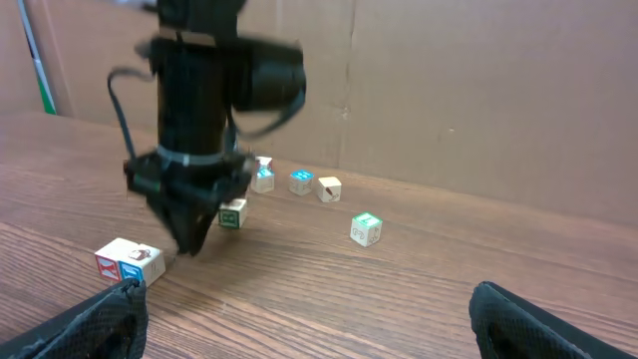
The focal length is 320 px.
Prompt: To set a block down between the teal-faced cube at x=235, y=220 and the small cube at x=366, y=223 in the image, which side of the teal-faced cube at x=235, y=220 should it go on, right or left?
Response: right

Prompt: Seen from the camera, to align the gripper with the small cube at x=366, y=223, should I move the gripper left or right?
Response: right

